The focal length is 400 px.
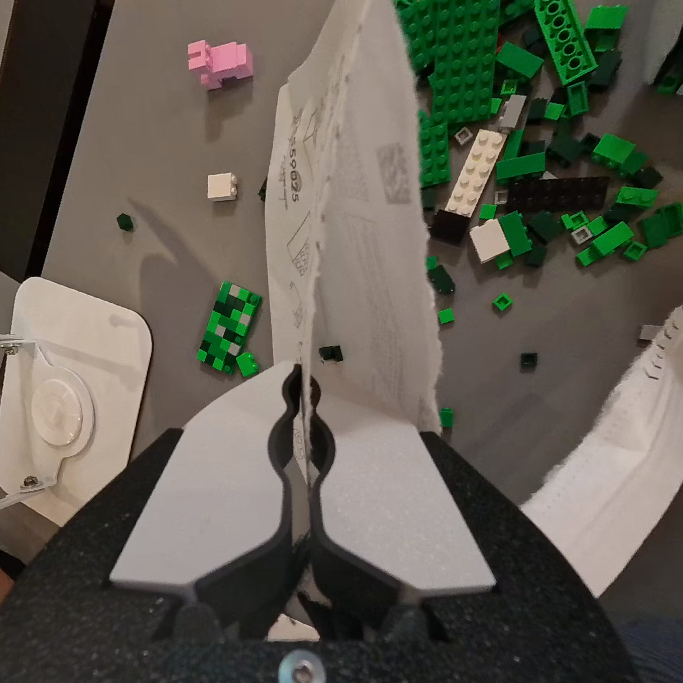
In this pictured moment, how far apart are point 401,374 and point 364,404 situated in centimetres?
1.3

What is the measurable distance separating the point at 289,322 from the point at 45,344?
33.4cm

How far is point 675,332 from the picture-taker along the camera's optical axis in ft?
0.563

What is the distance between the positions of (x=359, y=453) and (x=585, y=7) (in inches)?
11.40

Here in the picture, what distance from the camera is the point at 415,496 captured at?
7.8cm

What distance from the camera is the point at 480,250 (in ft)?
0.851

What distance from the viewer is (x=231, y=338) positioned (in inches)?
11.93

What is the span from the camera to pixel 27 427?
0.360 meters

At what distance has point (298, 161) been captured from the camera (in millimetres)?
128

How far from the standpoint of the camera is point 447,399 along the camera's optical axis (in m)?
0.268

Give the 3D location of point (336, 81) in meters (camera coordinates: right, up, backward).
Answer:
(-0.002, 0.057, -0.101)

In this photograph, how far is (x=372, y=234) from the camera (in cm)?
9.8

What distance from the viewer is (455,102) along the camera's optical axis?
263 mm

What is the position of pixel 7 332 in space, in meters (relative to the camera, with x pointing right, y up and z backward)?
(-0.336, 0.008, -0.376)

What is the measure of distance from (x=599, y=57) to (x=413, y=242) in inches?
9.36

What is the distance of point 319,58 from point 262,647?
0.136 m

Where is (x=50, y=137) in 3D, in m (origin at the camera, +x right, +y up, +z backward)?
(-0.260, 0.178, -0.360)

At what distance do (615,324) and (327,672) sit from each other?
0.257 m
